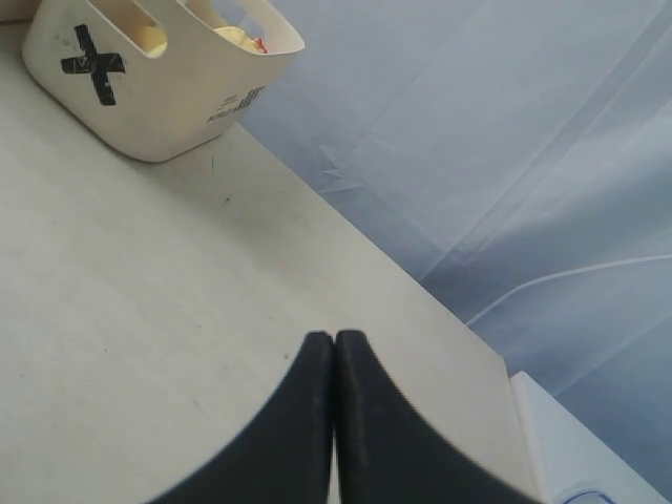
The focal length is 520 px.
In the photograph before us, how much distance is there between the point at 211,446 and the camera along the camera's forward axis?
32.0cm

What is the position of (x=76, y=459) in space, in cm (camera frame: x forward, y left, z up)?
(26.2, 13.0, -11.5)

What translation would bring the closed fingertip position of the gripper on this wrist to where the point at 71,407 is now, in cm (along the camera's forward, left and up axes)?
(15.8, 13.9, -6.3)

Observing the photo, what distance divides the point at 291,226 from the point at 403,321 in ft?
0.581

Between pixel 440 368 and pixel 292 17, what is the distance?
51.5 cm

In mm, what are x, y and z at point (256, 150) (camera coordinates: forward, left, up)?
(667, 100, 103)

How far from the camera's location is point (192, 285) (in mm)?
409

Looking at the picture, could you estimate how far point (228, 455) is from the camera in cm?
7.0

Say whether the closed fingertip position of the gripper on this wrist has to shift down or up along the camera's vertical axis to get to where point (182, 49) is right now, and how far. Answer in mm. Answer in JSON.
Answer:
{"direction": "up", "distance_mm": 171}

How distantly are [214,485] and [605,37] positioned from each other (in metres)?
0.751

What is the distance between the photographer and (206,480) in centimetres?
6.4

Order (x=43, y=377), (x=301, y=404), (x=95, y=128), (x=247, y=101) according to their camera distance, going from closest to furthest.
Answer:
(x=301, y=404) → (x=43, y=377) → (x=95, y=128) → (x=247, y=101)

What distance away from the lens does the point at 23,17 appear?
1.587 ft

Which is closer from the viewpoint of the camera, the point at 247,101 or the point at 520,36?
the point at 247,101

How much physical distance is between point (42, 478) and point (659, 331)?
0.826 metres

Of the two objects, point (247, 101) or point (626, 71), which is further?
point (626, 71)

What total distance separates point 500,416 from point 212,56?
511 mm

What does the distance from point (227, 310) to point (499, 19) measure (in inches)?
20.66

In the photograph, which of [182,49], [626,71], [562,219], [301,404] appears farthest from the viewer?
[562,219]

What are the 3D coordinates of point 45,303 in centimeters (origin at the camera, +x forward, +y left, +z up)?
(31.0, 17.1, -4.4)

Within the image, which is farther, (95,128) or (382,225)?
(382,225)

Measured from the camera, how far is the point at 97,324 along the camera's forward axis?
32.4 centimetres

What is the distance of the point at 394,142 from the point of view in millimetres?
770

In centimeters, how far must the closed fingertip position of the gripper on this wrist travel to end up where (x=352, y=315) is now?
42.9

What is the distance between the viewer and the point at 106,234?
382 millimetres

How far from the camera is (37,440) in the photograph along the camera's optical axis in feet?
0.839

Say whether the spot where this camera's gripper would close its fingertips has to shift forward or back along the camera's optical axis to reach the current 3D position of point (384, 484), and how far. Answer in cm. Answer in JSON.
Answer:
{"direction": "back", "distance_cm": 5.8}
